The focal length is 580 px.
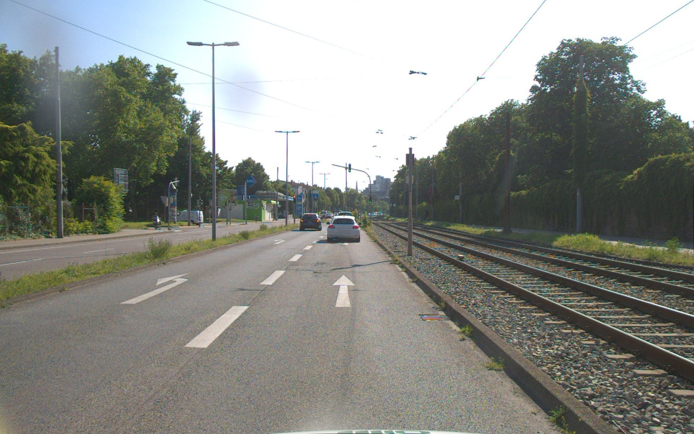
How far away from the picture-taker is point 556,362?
19.3 feet

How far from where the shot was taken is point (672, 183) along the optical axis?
25945 millimetres

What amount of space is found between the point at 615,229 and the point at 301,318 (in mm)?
28164

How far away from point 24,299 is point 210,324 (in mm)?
3802

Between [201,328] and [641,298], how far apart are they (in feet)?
25.2

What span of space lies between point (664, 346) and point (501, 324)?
79.2 inches

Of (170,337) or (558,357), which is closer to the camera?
(558,357)

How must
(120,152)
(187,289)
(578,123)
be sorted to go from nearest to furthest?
(187,289)
(578,123)
(120,152)

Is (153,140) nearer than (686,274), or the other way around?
(686,274)

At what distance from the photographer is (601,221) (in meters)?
34.0

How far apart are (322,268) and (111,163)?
200 ft

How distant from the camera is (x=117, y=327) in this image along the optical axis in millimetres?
7910

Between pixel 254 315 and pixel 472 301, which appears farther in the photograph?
pixel 472 301

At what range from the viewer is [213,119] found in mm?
26246

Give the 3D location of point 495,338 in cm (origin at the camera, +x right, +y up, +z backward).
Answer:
(169, -141, -690)

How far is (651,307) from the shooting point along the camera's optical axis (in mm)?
9091

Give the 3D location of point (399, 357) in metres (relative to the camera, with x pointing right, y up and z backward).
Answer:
(0.51, -1.48, -6.30)

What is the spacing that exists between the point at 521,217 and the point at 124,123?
47903mm

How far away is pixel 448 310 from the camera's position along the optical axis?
31.5ft

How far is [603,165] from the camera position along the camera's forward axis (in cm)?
3876

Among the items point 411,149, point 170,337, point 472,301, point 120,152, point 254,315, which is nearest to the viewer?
point 170,337

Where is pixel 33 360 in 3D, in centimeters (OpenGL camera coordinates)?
(-332, -146, -607)

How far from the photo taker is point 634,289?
11.5 meters
